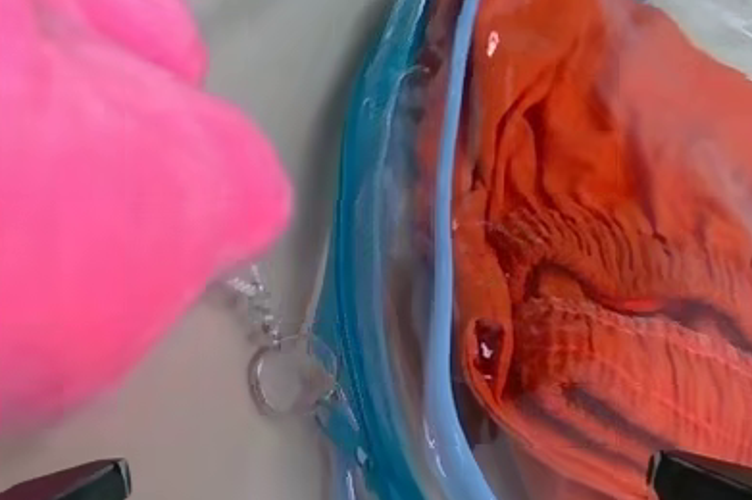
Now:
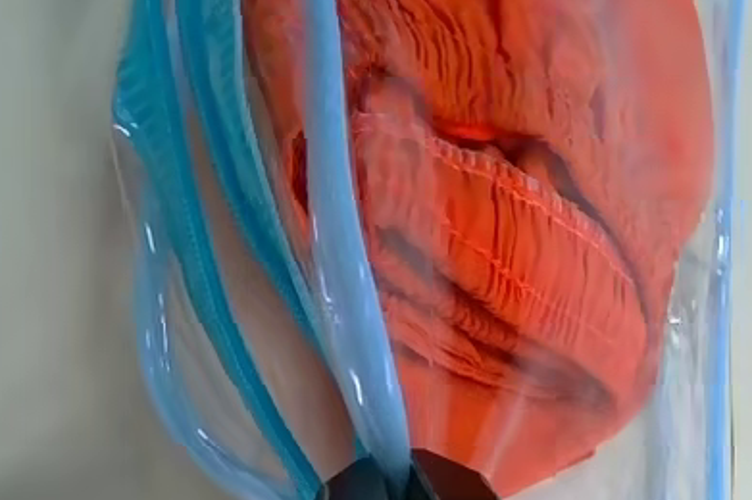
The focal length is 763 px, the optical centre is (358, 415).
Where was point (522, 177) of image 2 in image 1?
moved
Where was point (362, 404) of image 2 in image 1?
moved
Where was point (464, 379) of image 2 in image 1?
moved
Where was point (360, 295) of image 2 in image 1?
moved
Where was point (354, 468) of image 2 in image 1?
on the gripper
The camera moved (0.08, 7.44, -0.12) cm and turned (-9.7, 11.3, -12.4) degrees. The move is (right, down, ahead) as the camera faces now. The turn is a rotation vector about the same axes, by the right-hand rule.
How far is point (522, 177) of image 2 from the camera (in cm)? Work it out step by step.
In image 1: it moved, so can't triangulate
Estimated depth ≈ 13.0 cm
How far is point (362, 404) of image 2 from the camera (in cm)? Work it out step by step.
In image 1: it moved, so can't triangulate
Estimated depth ≈ 9.1 cm
